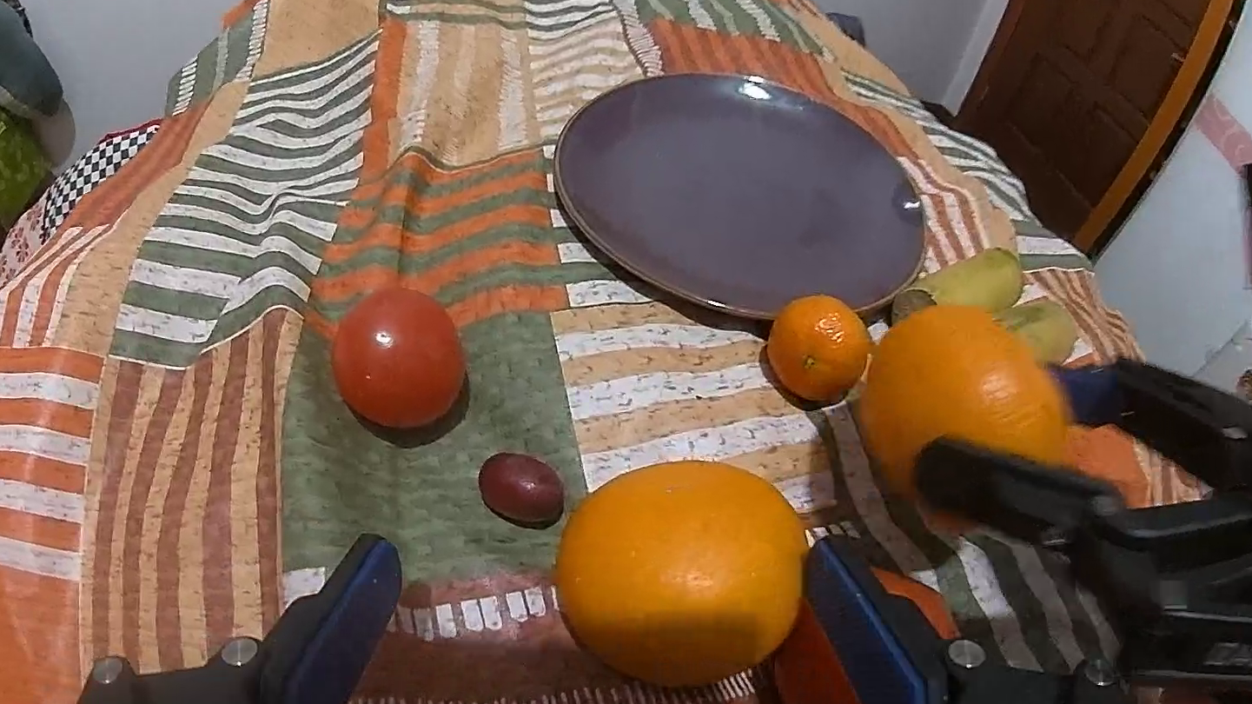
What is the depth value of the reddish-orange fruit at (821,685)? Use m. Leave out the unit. 0.10
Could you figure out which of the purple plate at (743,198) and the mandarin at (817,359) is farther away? purple plate
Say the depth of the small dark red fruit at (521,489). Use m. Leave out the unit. 0.16
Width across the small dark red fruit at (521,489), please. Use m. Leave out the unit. 0.03
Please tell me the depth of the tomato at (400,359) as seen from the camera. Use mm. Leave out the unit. 159
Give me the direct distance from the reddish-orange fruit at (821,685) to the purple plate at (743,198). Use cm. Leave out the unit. 23
